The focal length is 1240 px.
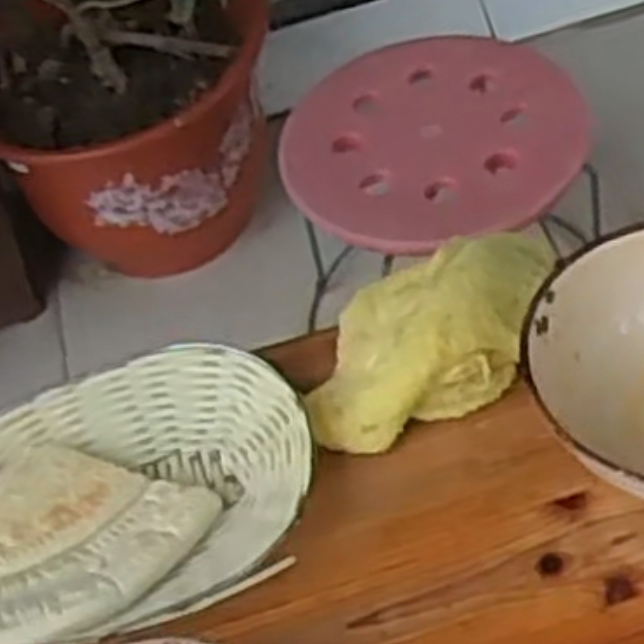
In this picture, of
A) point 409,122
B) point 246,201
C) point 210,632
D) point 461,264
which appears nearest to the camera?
point 210,632

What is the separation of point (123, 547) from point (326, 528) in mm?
105

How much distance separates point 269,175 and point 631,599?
1.026 meters

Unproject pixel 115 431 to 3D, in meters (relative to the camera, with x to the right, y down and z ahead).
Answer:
(-0.117, 0.062, 0.717)

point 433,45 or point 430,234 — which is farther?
point 433,45

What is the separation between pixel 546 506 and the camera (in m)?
0.655

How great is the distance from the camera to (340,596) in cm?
64.3

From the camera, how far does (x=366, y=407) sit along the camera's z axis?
2.243 ft

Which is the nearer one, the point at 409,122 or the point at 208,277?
the point at 409,122

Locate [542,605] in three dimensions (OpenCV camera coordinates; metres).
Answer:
(0.111, 0.142, 0.620)

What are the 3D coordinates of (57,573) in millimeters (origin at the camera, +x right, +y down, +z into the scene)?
(-132, 126, 638)

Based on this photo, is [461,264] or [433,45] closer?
[461,264]

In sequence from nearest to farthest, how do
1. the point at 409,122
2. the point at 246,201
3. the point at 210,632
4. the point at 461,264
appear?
1. the point at 210,632
2. the point at 461,264
3. the point at 409,122
4. the point at 246,201

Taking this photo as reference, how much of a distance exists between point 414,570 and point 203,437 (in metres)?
0.149

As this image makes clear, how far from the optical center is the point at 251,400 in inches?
27.86

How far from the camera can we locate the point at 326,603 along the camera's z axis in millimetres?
642

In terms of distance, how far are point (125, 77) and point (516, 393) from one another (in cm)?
90.1

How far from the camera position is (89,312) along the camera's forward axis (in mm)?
1549

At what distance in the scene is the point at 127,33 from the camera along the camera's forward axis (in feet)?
4.697

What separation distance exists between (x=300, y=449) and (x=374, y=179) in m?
0.569

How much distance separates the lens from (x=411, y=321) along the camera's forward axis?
0.684 meters

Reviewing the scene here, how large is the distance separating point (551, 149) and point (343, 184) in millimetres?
221

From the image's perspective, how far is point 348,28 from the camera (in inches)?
69.28
